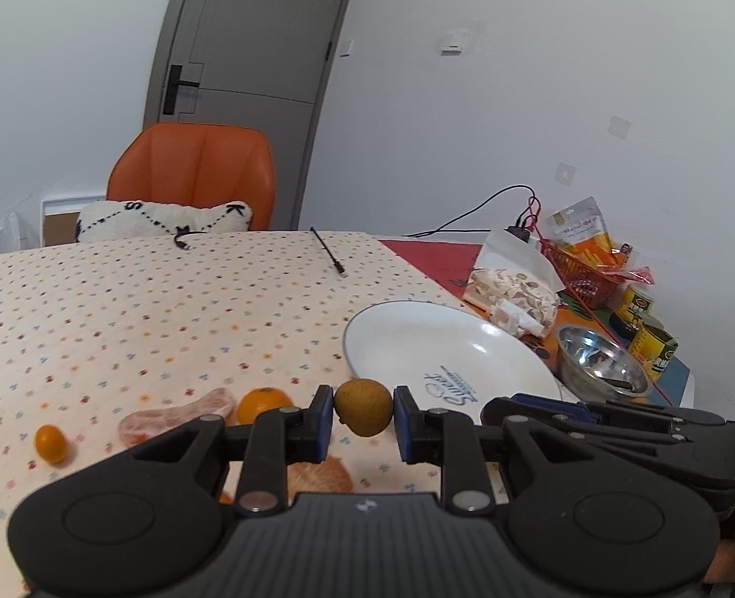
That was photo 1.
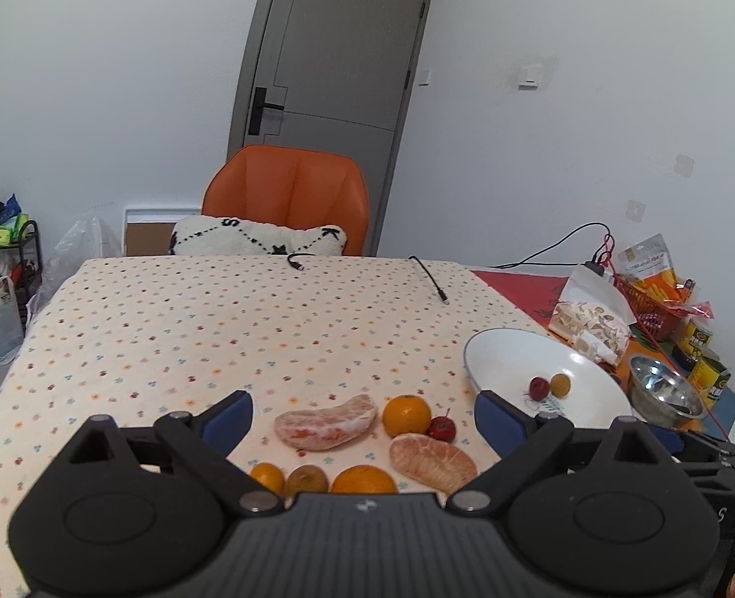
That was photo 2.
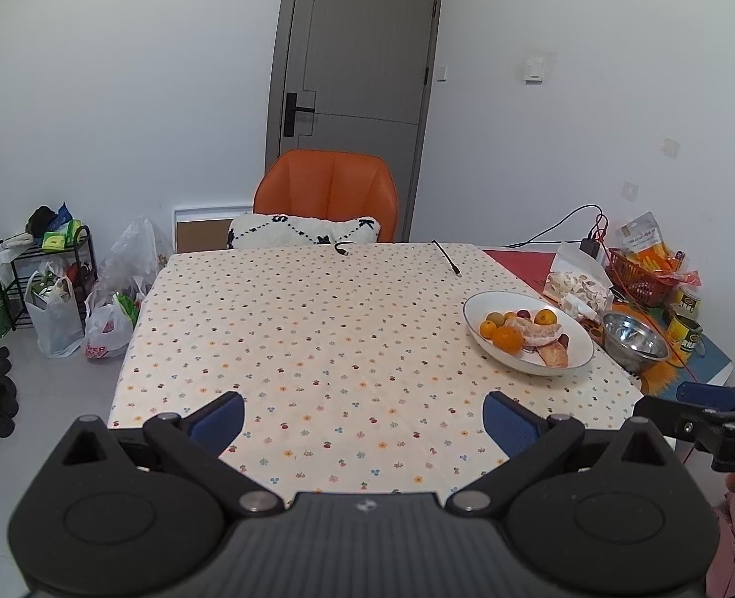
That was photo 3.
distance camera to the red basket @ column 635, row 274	77.4 centimeters.
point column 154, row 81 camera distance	133.7 centimeters.
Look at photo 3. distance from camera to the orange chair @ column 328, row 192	120.5 centimeters.
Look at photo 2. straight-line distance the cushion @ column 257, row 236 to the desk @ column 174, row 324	59.5 centimeters.
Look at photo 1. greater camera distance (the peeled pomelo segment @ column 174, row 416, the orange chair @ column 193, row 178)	The orange chair.
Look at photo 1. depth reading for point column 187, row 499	5.4 centimeters.
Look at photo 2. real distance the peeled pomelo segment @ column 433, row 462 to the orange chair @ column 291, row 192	93.6 centimeters.
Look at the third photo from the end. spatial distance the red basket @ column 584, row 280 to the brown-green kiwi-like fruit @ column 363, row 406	73.0 centimeters.
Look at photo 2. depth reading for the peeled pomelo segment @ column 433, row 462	24.3 centimeters.
